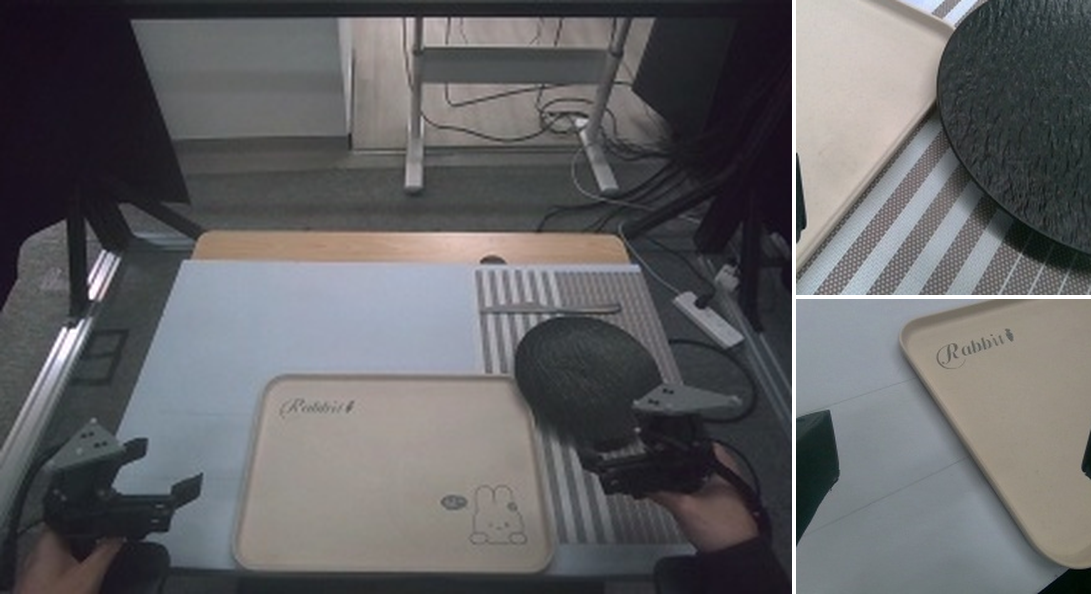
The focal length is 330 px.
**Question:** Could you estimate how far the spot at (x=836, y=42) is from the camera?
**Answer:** 25.4 centimetres

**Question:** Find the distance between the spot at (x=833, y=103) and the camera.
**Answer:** 22.9 centimetres

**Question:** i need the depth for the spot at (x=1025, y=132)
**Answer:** 20.7 centimetres

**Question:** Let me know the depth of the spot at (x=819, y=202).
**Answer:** 19.6 centimetres

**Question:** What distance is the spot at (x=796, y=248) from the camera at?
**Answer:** 18.2 centimetres

